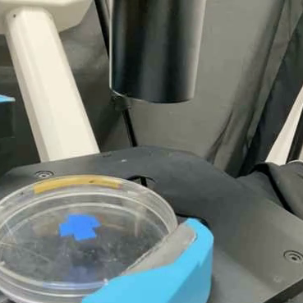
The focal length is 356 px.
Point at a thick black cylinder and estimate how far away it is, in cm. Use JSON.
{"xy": [156, 49], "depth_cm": 17.0}
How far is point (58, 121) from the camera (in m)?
0.306
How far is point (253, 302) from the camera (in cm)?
18.2
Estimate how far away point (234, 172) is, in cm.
113.5
